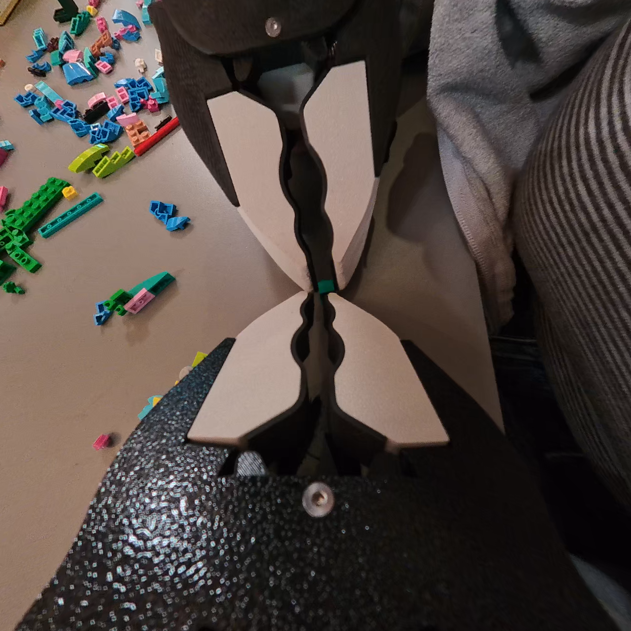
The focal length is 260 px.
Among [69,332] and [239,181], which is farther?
[69,332]

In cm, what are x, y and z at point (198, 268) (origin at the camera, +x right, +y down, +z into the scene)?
(-7.5, -3.0, 17.0)

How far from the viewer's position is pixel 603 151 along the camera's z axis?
9.2cm

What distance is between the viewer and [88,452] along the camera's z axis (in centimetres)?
14.0

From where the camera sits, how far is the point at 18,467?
0.461 feet

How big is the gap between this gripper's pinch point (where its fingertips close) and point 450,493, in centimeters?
10.4

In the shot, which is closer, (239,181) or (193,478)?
(193,478)

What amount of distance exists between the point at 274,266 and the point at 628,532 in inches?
11.89

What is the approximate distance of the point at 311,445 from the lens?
0.131m

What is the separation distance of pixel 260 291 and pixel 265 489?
123 millimetres

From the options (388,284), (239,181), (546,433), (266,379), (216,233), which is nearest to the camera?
(266,379)

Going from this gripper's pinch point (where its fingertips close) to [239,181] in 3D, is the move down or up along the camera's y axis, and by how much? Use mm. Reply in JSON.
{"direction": "up", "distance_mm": 50}

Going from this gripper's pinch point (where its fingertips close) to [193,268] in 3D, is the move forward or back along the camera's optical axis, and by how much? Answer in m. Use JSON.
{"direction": "forward", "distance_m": 0.027}

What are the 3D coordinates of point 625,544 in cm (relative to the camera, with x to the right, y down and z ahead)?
(21.9, 16.2, 18.7)

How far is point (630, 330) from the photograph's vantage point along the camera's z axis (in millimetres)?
87

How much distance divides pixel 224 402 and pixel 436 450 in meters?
0.055

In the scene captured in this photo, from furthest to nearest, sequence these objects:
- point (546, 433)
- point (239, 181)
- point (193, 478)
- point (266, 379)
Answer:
point (546, 433)
point (239, 181)
point (266, 379)
point (193, 478)

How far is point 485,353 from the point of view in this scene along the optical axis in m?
0.137

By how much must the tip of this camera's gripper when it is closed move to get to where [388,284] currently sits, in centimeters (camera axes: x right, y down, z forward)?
(4.2, -0.9, 1.1)

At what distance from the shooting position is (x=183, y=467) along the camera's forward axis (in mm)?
58

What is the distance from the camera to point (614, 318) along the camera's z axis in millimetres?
91

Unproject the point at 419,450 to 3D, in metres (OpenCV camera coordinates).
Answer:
(0.024, 0.031, 0.062)

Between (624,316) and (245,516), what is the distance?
0.418ft

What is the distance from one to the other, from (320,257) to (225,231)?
2.67 inches

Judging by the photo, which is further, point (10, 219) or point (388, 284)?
point (10, 219)

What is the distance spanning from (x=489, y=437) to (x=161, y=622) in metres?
0.070

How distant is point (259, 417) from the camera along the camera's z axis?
2.69 inches
